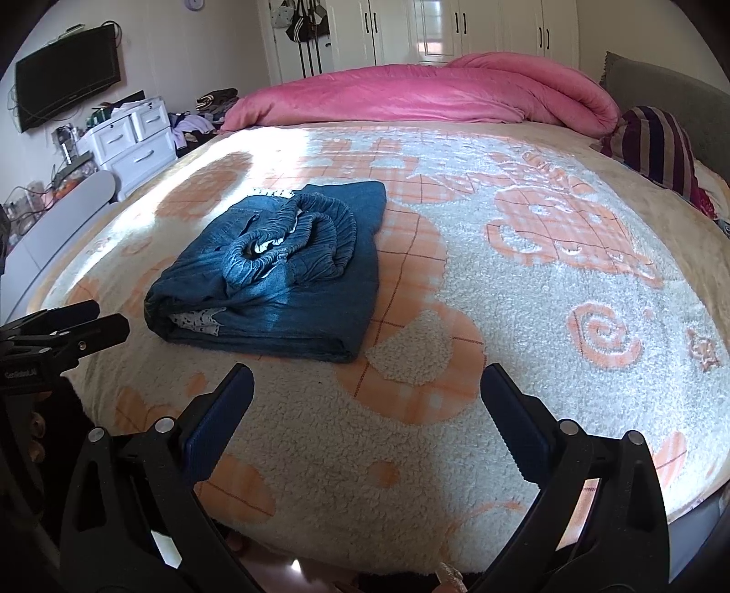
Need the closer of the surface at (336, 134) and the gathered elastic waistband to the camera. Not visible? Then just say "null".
gathered elastic waistband
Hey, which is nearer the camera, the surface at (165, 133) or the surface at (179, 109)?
surface at (165, 133)
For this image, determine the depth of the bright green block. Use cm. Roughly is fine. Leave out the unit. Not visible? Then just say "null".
null
